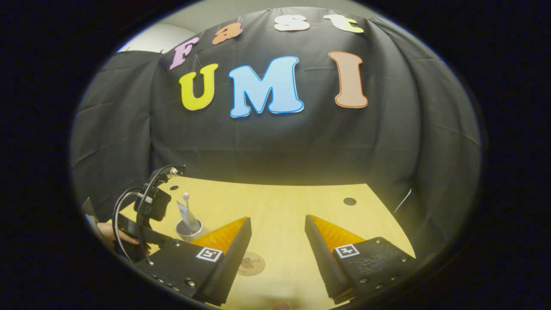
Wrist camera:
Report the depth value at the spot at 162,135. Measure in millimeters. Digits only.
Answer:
742
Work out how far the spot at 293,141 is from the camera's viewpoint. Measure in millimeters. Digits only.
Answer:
572
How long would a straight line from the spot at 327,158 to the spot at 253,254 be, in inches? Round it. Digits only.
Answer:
19
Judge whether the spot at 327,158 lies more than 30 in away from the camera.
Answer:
No.
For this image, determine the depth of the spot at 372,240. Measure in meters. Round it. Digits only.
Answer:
0.07
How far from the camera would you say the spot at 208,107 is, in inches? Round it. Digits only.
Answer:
25
